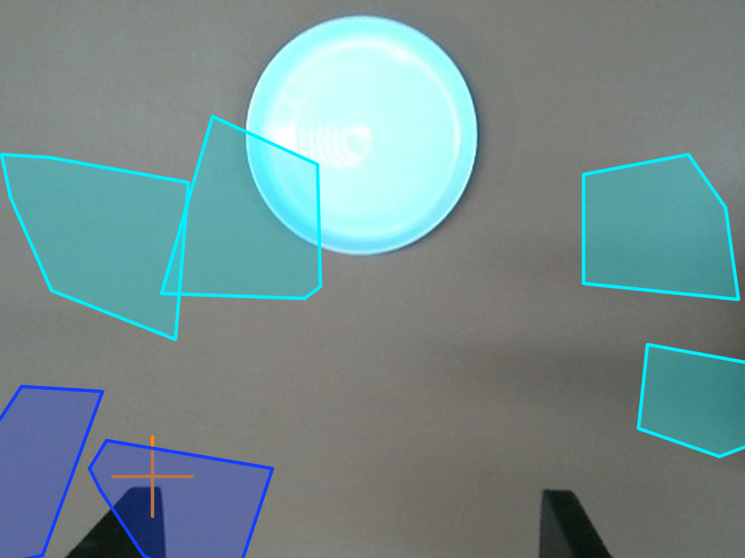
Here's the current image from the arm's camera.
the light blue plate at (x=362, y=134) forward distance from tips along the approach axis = 14.7 inches
